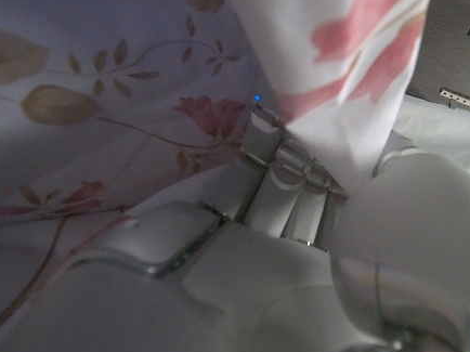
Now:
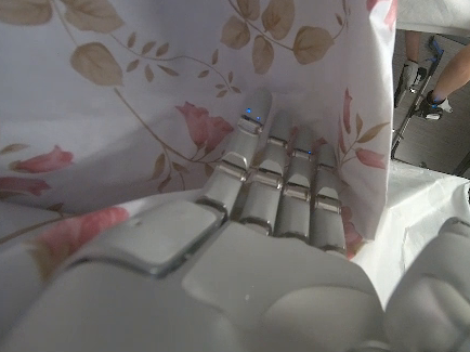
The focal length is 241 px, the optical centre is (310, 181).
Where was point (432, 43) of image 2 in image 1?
out of view
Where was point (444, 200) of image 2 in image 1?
out of view
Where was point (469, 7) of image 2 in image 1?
out of view
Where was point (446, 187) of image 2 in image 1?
out of view
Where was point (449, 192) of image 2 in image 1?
out of view
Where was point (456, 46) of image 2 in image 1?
out of view
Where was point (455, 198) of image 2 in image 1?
out of view
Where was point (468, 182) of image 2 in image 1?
out of view
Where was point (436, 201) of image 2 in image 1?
out of view
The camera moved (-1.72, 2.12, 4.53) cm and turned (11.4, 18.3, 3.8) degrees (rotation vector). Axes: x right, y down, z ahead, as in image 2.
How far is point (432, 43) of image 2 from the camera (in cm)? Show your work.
Same point in image 1: out of view, so can't triangulate
Depth by eye ≈ 147.2 cm
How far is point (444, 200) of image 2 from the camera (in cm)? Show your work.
Same point in image 1: out of view, so can't triangulate
Depth by eye ≈ 75.7 cm
